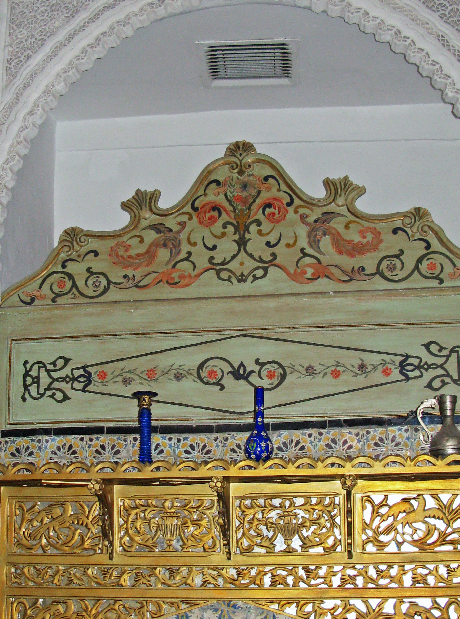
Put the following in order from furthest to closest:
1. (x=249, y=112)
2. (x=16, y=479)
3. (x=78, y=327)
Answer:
(x=249, y=112)
(x=78, y=327)
(x=16, y=479)

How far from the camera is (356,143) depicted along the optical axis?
4.28m

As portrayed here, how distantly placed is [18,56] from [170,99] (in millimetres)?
820

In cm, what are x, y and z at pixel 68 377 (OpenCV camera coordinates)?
(-63, 26, 344)

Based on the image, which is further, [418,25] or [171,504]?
[418,25]

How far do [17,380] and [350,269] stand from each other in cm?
137

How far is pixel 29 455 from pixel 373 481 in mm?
1277

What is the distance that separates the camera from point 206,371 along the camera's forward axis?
11.1 feet

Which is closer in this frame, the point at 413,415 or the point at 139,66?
the point at 413,415

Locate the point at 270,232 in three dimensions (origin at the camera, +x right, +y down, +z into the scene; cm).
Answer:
(16, -30, 357)

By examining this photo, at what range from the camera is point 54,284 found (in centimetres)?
359

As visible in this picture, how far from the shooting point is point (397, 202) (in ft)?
13.6

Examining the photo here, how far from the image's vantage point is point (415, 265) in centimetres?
346

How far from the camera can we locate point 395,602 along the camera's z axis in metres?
2.94

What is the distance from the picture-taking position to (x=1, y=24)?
12.5ft

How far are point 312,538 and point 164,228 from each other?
1.40 meters

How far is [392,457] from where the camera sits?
2862mm

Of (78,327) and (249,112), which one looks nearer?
(78,327)

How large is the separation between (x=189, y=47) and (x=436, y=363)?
5.92 ft

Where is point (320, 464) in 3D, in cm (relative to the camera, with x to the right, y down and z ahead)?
(29, 50, 287)

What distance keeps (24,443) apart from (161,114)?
1893 millimetres

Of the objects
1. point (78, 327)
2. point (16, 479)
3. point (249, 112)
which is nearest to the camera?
point (16, 479)

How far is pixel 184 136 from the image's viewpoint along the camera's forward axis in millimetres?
4372
